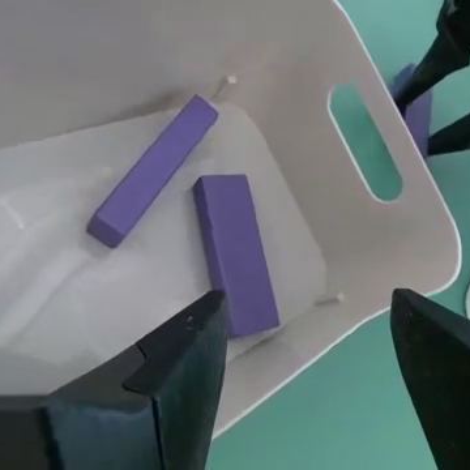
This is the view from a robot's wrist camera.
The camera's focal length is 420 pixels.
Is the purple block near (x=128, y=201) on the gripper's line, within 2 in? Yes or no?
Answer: no
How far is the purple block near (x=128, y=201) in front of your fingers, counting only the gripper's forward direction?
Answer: around 2.4 in
